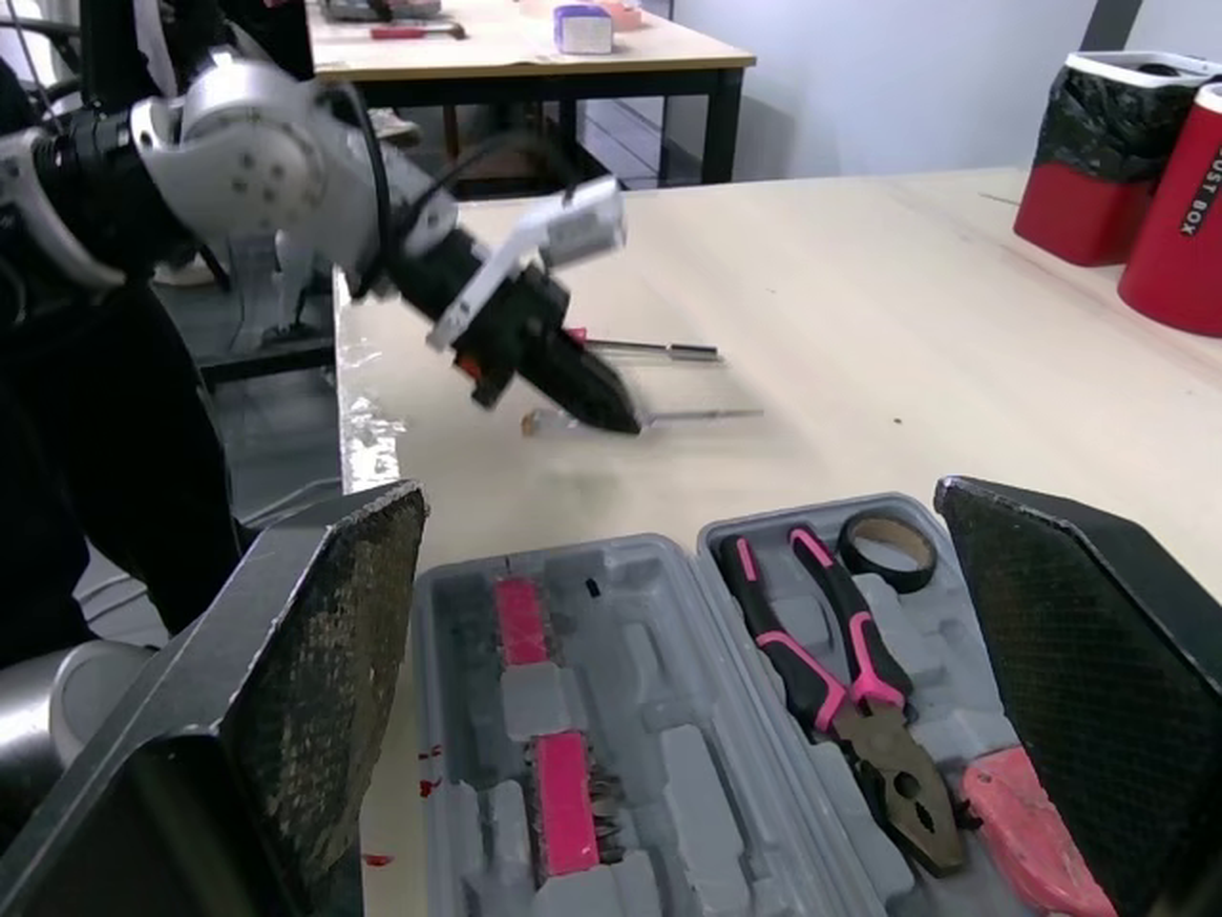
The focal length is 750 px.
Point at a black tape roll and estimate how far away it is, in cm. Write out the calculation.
Pixel: (888, 530)
Opposite edges: (841, 529), (934, 569)
Span in pixels = √((934 − 841)² + (569 − 529)²) = 101 px
Real span ≈ 4.3 cm
Depth = focal length × real span / span in pixels = 750 × 4.3 / 101 = 31.9 cm
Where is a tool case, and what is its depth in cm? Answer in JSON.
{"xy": [745, 820], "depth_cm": 24.8}
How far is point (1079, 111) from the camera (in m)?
0.57
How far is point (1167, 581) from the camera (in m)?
0.07
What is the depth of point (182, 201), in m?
0.31
